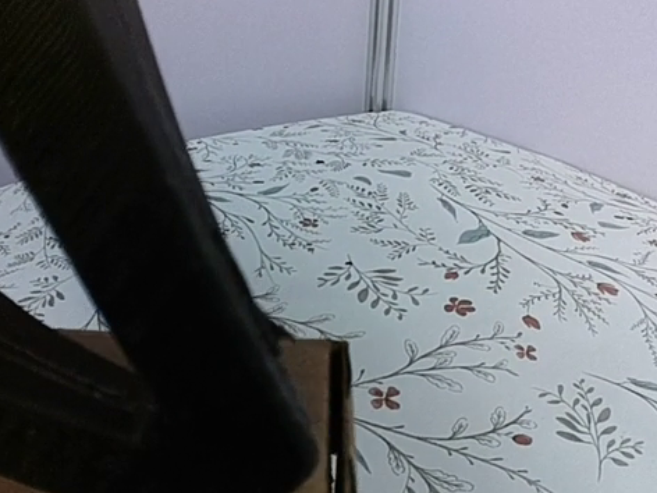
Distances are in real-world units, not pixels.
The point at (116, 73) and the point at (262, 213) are 31.3 cm apart.
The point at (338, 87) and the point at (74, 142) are 68.7 cm apart.
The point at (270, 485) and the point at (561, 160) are 54.9 cm apart.
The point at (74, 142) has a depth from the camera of 3.0 cm.
